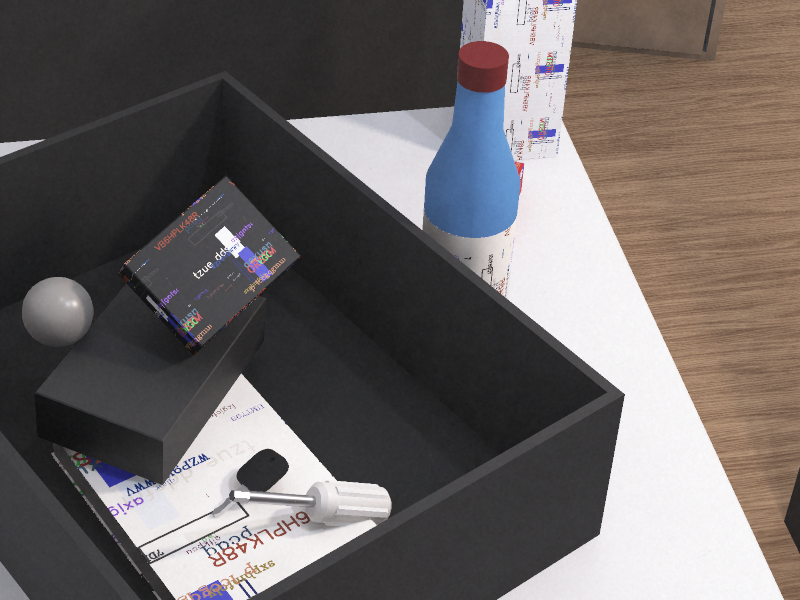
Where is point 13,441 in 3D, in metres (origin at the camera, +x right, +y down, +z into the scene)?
(-0.244, 0.089, 1.036)

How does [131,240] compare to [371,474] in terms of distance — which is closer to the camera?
[371,474]

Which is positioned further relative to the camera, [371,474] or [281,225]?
[281,225]

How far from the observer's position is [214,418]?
1023 mm

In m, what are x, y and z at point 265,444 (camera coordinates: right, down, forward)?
(-0.083, 0.089, 1.008)

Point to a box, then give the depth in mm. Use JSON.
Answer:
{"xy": [209, 265], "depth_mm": 993}

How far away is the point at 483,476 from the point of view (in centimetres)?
87.1

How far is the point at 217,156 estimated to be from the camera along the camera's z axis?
118.2 centimetres

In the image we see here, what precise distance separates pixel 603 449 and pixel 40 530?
0.318 metres

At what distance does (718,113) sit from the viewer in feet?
7.898

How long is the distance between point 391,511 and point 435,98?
61.4 cm

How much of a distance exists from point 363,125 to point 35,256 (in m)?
0.312

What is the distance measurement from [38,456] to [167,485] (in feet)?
0.330

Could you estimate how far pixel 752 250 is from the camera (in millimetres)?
2170

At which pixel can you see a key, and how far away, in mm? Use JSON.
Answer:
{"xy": [258, 475], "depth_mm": 969}

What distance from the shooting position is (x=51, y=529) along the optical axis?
0.852 meters

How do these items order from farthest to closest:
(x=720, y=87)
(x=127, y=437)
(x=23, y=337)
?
(x=720, y=87) → (x=23, y=337) → (x=127, y=437)

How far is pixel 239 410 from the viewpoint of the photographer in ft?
3.376

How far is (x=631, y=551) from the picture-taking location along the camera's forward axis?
0.992 m
